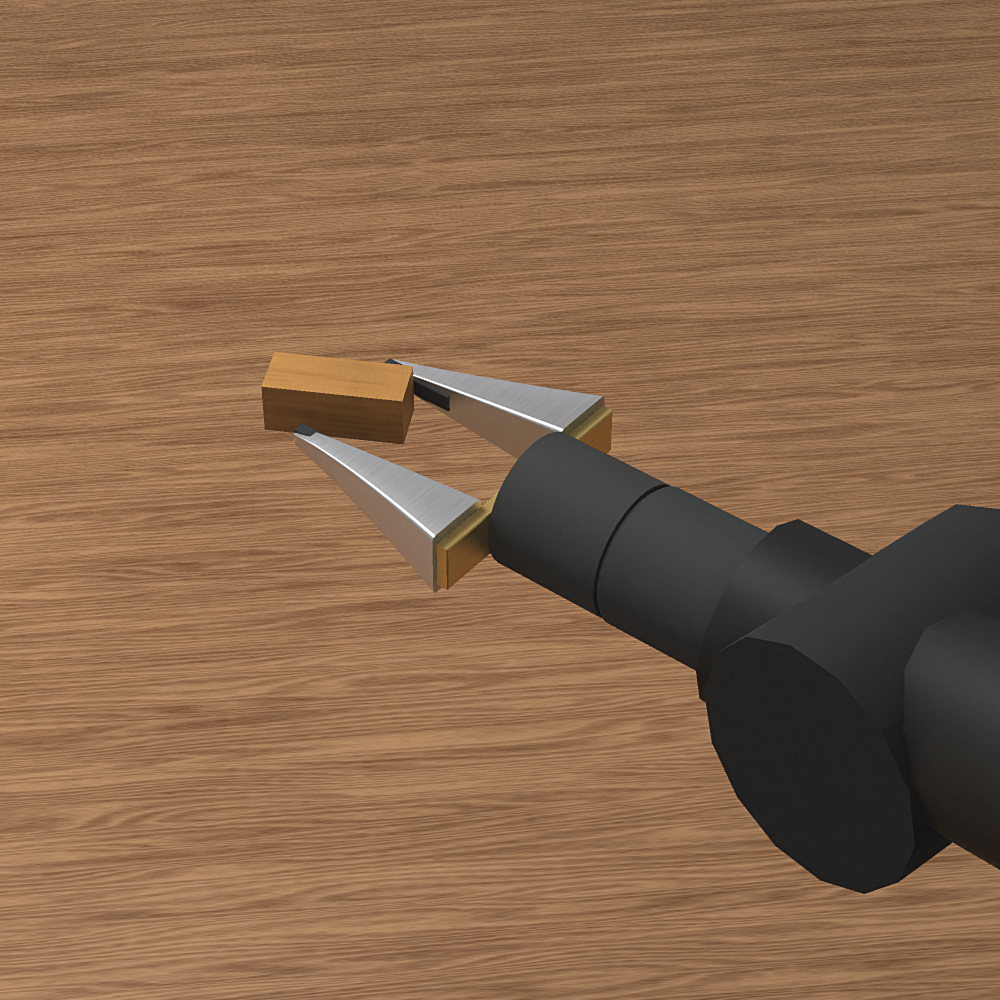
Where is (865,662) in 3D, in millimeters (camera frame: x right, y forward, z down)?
(128, 854, 57)

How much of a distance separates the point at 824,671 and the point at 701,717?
4.477 ft

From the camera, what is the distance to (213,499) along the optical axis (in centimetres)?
247.8

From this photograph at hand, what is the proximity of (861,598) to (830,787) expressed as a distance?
0.07 metres

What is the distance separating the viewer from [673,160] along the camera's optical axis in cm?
297.8

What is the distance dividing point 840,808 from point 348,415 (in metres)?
0.28

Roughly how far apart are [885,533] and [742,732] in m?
1.52

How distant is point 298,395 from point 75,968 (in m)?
1.08

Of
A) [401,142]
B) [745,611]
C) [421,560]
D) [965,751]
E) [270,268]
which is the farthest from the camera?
[401,142]

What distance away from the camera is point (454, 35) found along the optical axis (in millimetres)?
3247

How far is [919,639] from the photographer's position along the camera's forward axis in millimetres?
865

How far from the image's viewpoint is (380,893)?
2.05 metres

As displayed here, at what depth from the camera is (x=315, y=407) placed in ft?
3.40

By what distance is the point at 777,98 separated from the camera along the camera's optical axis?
309.1 centimetres

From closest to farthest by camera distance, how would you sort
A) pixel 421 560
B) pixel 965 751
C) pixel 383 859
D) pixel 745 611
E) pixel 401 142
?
pixel 965 751 → pixel 745 611 → pixel 421 560 → pixel 383 859 → pixel 401 142

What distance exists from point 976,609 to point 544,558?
17.7 centimetres

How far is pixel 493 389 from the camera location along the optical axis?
103.5cm

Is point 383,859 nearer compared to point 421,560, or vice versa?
point 421,560

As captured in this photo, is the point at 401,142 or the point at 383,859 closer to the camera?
the point at 383,859

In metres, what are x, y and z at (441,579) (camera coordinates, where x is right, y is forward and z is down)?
(-0.023, 0.971, 0.032)

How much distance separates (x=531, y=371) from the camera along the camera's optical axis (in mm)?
2638

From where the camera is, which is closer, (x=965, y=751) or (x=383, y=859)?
(x=965, y=751)

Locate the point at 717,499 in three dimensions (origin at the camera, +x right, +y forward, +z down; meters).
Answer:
(0.219, 2.456, -0.001)
